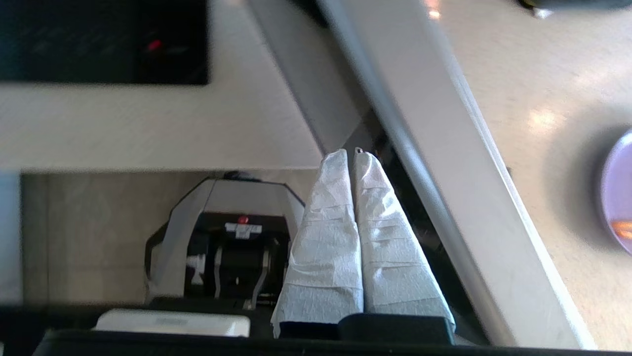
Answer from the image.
Which is the far one, the point at [99, 256] or the point at [169, 145]?
That's the point at [99, 256].
camera distance: the point at [137, 204] less than the point at [21, 100]?
Nope.
From this vantage point, how far off is the point at [507, 145] in cm?
I'd say 42.8cm.
What's the depth of the point at [126, 324] in this frame in cm?
The point at [126, 324] sits about 41.2cm away.
distance the point at [137, 204] and the point at [169, 145]
[cm]
About 98.2cm apart.
Checking: how far is the point at [47, 282] from my camera right now in cm?
The camera is 120.3cm from the point at [47, 282].
What distance is there between the point at [21, 100] and the point at [507, 145] in cm?
Roughly 61.1cm in a straight line.
